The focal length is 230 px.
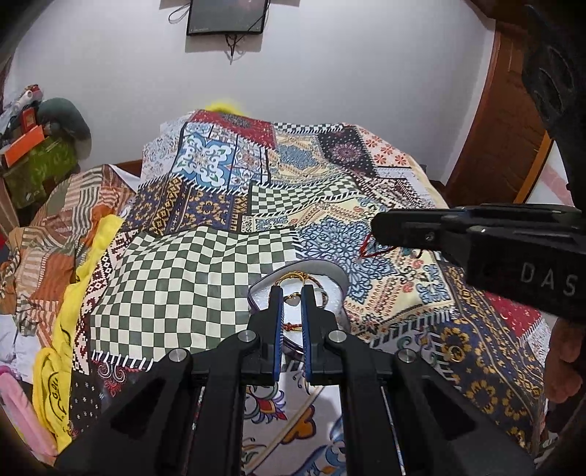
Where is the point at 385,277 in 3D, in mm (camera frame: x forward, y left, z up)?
(242, -106, -48)

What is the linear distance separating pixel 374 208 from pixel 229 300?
25.2cm

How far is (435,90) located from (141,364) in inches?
80.68

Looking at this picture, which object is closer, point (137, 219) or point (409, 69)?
point (137, 219)

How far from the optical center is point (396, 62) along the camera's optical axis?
1.04 metres

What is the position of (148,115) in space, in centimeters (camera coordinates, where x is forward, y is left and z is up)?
(96.4, 84.5, 69.6)

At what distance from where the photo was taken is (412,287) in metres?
0.21

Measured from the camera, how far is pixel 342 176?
445mm

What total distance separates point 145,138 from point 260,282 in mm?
1363

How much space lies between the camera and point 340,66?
3.420ft

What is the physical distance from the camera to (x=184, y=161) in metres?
0.37

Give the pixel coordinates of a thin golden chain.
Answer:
(293, 275)

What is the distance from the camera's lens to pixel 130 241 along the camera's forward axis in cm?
29.0

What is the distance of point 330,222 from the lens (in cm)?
31.8

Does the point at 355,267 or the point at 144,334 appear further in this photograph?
the point at 355,267

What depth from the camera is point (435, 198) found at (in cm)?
53.3

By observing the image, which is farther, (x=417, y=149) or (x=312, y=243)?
(x=417, y=149)

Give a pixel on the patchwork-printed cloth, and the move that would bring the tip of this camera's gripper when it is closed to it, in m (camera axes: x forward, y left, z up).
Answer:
[205, 264], offset (0.111, 0.100, 0.003)

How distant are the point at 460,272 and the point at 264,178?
40.0 cm
